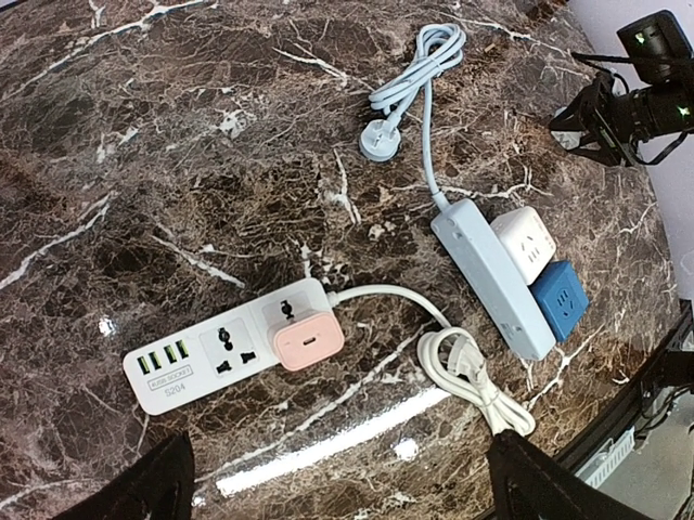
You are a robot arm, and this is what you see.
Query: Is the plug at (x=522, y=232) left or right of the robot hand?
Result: right
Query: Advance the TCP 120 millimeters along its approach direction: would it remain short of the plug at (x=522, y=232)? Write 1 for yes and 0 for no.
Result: 1
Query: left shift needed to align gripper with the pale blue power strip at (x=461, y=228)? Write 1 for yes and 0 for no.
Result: 0
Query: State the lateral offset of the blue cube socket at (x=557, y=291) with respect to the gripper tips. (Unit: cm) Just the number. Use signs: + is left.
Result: -20.8
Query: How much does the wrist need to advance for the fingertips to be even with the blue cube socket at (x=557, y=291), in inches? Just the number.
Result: 8.4
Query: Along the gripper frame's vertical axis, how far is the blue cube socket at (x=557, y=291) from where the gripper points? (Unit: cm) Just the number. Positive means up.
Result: -6.7
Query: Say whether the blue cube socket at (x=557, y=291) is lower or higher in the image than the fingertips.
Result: higher
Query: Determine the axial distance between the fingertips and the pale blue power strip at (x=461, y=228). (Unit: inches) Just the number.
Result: 8.8
